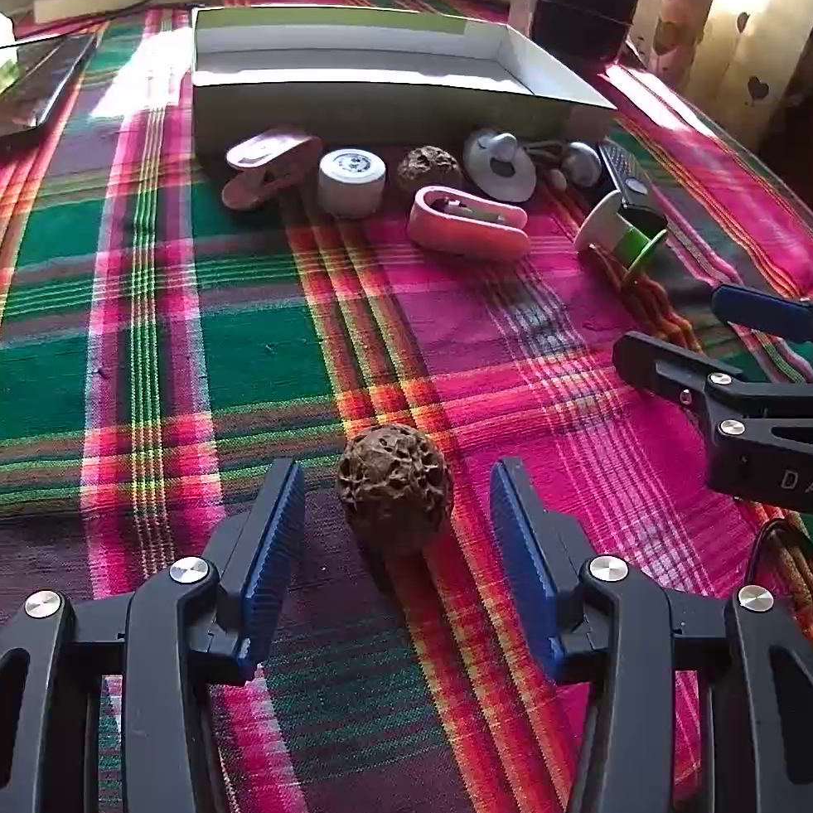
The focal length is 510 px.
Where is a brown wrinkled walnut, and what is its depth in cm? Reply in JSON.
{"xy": [395, 489], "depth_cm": 11.1}
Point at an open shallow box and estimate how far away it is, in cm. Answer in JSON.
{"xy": [563, 106], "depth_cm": 25.6}
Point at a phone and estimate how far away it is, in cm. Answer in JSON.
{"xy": [16, 102], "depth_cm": 22.7}
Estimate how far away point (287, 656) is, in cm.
10.2
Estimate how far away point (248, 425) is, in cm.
13.9
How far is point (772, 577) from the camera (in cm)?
13.1
